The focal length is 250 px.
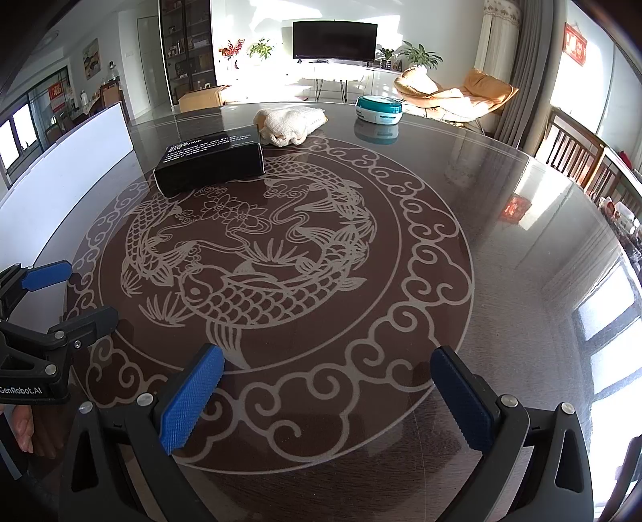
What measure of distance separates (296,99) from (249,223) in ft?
8.884

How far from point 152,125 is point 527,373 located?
71.4 cm

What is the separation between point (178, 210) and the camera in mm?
181

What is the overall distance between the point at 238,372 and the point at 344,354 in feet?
0.175

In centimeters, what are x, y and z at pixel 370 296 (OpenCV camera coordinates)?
(2.5, 1.2, 13.7)

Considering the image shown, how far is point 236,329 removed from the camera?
0.122m

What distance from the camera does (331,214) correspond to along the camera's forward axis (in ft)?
0.582

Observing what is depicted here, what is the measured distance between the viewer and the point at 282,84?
206.3 centimetres

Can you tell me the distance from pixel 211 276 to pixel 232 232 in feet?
0.129

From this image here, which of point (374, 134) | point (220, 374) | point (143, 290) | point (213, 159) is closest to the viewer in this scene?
point (220, 374)

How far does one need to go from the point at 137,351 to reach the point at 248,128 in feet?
0.710

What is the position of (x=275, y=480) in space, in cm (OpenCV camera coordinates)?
(-2.1, 8.9, 7.8)

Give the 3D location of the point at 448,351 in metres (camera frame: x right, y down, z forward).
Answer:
(0.055, 0.034, 0.097)

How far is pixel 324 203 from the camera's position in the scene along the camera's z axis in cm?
18.5

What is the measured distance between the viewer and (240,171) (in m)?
0.198

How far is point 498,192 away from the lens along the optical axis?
0.221 m

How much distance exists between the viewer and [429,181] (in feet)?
0.707

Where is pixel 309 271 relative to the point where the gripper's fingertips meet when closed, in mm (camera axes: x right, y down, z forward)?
(-10, -39, 17)

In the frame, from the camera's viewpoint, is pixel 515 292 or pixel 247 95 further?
pixel 247 95

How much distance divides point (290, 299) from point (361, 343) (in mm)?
45

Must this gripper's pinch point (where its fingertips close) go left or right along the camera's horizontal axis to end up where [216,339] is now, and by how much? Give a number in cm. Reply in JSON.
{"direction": "left", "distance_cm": 5.8}

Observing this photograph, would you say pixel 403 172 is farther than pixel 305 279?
Yes

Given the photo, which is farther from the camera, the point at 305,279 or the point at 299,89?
the point at 299,89

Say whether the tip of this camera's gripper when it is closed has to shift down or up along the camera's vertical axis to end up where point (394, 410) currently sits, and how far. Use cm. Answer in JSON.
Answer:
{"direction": "down", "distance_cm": 2.6}

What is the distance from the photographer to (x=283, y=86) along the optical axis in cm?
208.3

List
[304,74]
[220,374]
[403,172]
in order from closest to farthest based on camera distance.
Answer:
1. [220,374]
2. [403,172]
3. [304,74]

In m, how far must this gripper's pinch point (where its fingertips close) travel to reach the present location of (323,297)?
0.026
